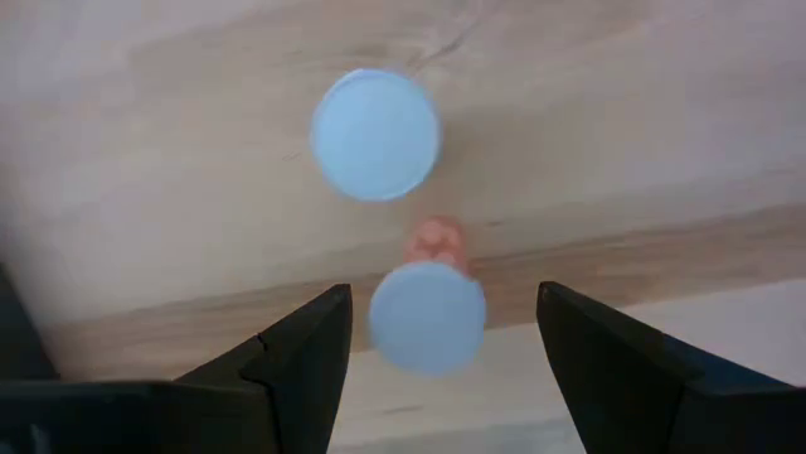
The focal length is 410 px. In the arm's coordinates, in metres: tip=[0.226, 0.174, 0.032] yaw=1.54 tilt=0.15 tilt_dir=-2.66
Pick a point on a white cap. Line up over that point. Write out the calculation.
White cap: at (375, 138)
Going straight down, the gripper lands at: (444, 302)
Offset right in the image ≈ -0.014 m
Offset up in the image ≈ 0.043 m
Image right, in the arm's axes = (cos(yaw), sin(yaw)) = (cos(1.54), sin(1.54)) = (0.031, 1.000)
Image up, in the arm's axes = (-sin(yaw), cos(yaw)) = (-1.000, 0.031)
Move = offset right * image right + offset up * image up = -0.014 * (0.031, 1.000) + 0.043 * (-1.000, 0.031) = (-0.043, -0.013) m
Target = tip + move = (0.226, 0.174) + (-0.043, -0.013) = (0.183, 0.161) m
Length of the move = sqrt((-0.043)^2 + (-0.013)^2) = 0.045 m
Lined up before the move (within 0.02 m)? 0.045 >= 0.02, so no
